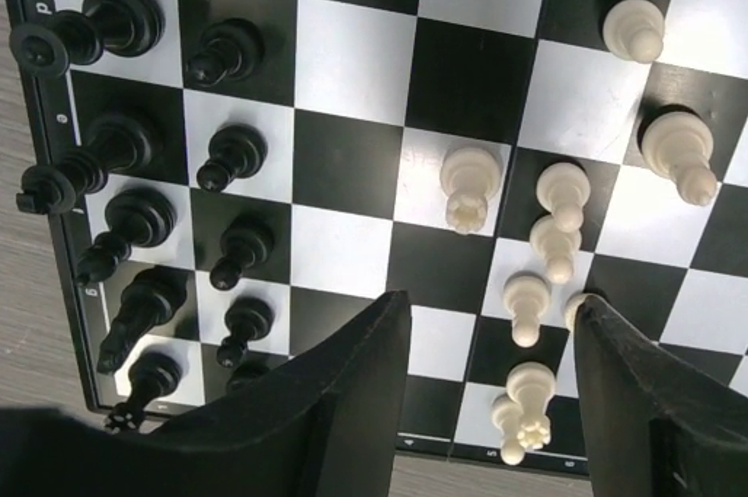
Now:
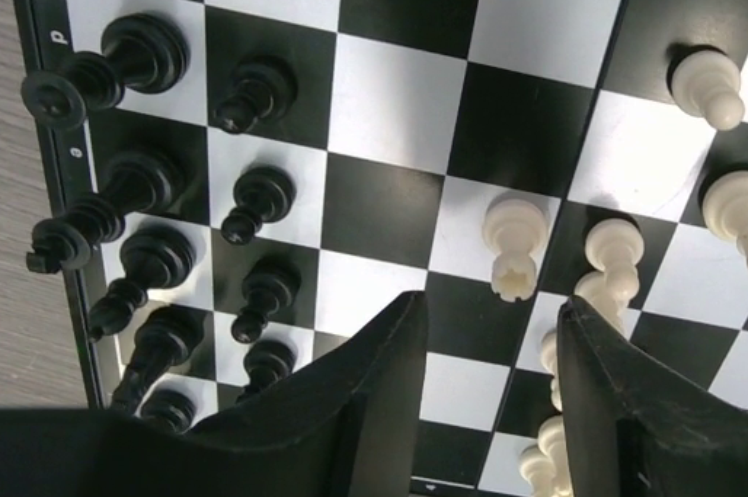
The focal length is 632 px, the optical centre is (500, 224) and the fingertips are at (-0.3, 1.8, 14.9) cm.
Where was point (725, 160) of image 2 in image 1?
[659, 103]
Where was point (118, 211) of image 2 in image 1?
[102, 164]
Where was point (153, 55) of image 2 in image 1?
[130, 19]
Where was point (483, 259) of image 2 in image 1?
[442, 204]
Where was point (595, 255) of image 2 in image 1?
[545, 195]
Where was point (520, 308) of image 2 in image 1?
[481, 255]
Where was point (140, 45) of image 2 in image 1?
[118, 9]
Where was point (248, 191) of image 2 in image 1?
[222, 145]
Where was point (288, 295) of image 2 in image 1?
[264, 250]
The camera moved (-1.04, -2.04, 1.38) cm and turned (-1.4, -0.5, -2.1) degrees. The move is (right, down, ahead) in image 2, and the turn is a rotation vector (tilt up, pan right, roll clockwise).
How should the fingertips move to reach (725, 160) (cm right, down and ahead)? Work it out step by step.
Same point in image 1: (659, 103)
Lens distortion: small
Corrected for the turn = (659, 103) rotated by (1.4, 0.5, 2.1) degrees = (670, 93)
Disparity in y = 93 − 160 = -67 px
Pixels from centre = 93 − 224 = -131 px
Depth = (focal length × move down − pixels from centre × move ahead) / disparity = (632 × (-2.04) − (-131) × 1.38) / (-67) = (-1289.28 − (-180.78)) / (-67) = -1108.5 / (-67) = 16.5 cm
Right of the camera = (x − centre x) × depth / focal length = (725 − 500) × 16.5 / 632 = 5.9 cm
Down from the camera = (y − centre y) × depth / focal length = (160 − 224) × 16.5 / 632 = -1.7 cm
From the fingertips = (right, down, depth) − fingertips = (5.9, -1.7, 16.5) − (-0.3, 1.8, 14.9) = (6.2, -3.5, 1.6) cm
If I closed now, would that point be between the fingertips? no
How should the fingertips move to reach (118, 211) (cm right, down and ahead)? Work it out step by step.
Same point in image 1: (102, 164)
Lens distortion: small
Corrected for the turn = (102, 164) rotated by (1.4, 0.5, 2.1) degrees = (111, 134)
Disparity in y = 134 − 211 = -77 px
Pixels from centre = 134 − 224 = -90 px
Depth = (focal length × move down − pixels from centre × move ahead) / disparity = (632 × (-2.04) − (-90) × 1.38) / (-77) = (-1289.28 − (-124.2)) / (-77) = -1165.08 / (-77) = 15.1 cm
Right of the camera = (x − centre x) × depth / focal length = (118 − 500) × 15.1 / 632 = -9.1 cm
Down from the camera = (y − centre y) × depth / focal length = (211 − 224) × 15.1 / 632 = -0.3 cm
From the fingertips = (right, down, depth) − fingertips = (-9.1, -0.3, 15.1) − (-0.3, 1.8, 14.9) = (-8.8, -2.1, 0.2) cm
If I closed now, would that point be between the fingertips? no
